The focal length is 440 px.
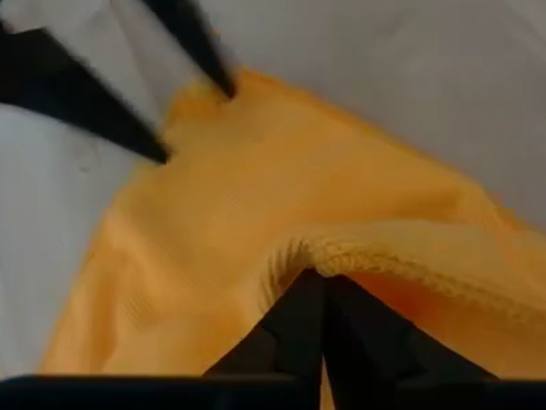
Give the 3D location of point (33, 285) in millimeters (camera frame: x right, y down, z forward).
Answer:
(-126, 42, 234)

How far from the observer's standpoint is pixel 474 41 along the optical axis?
0.533ft

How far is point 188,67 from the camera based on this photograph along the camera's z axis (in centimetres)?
22.4

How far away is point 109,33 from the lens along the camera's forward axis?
257mm

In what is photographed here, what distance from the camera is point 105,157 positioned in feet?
0.770

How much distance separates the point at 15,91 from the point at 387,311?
0.157 meters

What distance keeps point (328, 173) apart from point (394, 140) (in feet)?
0.091

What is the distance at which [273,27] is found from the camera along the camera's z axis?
206 millimetres

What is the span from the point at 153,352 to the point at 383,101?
0.139 m

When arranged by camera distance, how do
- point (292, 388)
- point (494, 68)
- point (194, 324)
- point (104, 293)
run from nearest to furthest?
point (292, 388) → point (494, 68) → point (194, 324) → point (104, 293)

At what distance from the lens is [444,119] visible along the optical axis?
0.160 meters

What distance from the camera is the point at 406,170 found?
160 mm

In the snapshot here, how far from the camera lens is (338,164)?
0.174m

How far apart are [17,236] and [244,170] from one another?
14.6cm

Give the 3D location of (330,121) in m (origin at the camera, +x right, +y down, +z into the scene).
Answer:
(0.023, -0.034, 0.181)

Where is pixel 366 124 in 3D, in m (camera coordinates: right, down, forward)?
(0.037, -0.031, 0.173)

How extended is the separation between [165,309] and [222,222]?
45 mm

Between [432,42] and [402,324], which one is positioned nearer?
[402,324]

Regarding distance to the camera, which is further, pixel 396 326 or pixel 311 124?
pixel 311 124

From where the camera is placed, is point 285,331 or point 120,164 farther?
point 120,164

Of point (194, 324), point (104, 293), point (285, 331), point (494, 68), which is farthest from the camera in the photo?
point (104, 293)

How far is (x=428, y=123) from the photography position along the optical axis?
0.163 m

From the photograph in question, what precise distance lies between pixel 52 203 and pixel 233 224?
117 mm
